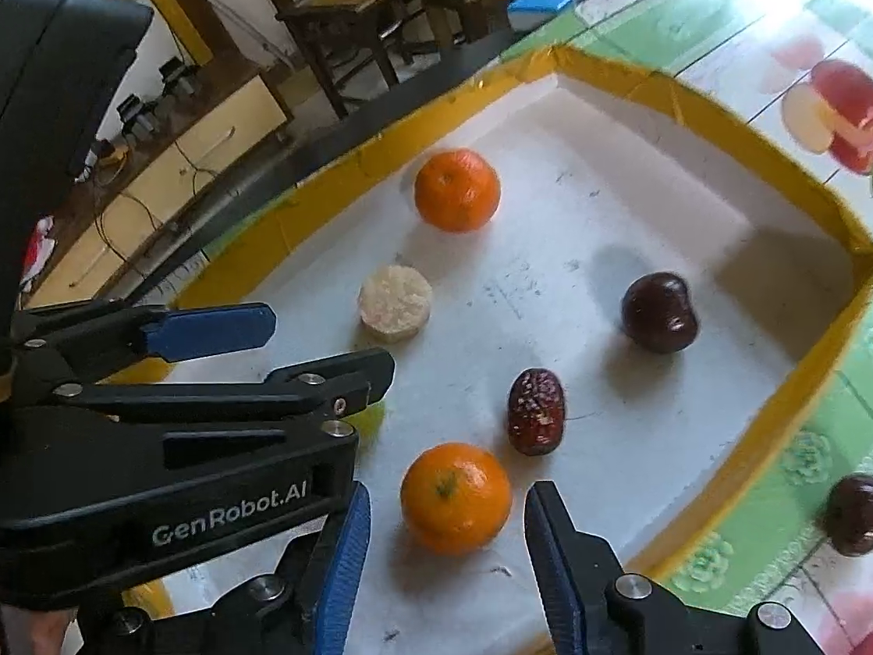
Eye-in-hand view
### Quick check: width of the orange at 455,187? Roughly is fine. Answer in a sentence.
The real width of the orange at 455,187 is roughly 0.04 m.

